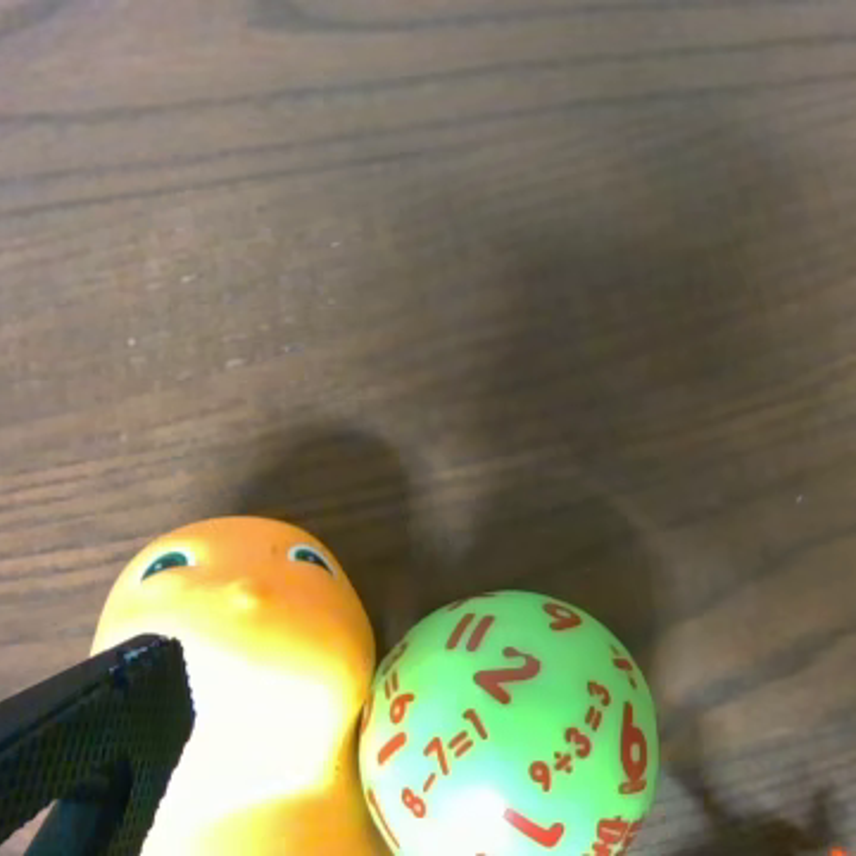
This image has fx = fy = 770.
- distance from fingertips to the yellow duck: 3.4 in
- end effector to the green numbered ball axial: 1.6 in
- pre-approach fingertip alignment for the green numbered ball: left by 0.2 in; down by 1.6 in
